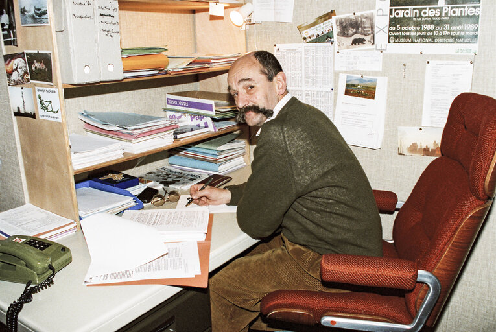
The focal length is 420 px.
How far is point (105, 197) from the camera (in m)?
1.77
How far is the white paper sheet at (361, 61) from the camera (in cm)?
189.7
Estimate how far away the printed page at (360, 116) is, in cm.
193.4
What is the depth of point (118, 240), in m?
1.34
